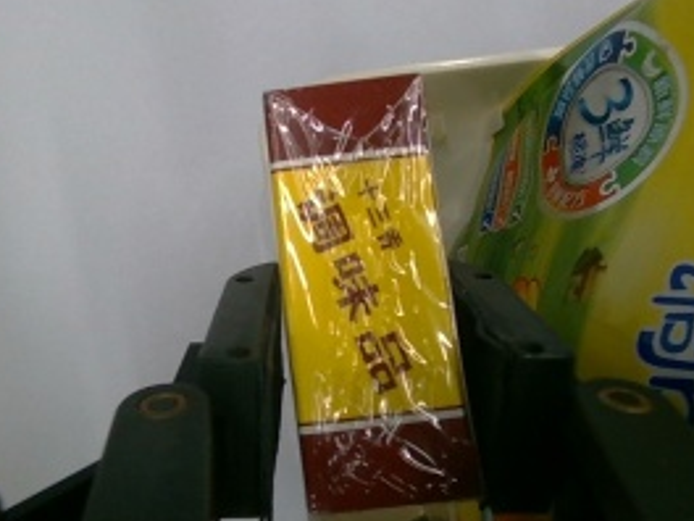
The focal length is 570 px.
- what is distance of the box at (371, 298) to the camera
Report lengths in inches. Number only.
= 3.3
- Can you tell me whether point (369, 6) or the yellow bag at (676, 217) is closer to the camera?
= yellow bag at (676, 217)
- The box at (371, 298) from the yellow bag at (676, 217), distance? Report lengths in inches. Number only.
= 2.2
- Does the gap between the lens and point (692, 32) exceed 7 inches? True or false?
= False
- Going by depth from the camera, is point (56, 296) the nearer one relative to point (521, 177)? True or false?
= False
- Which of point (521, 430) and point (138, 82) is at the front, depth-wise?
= point (521, 430)
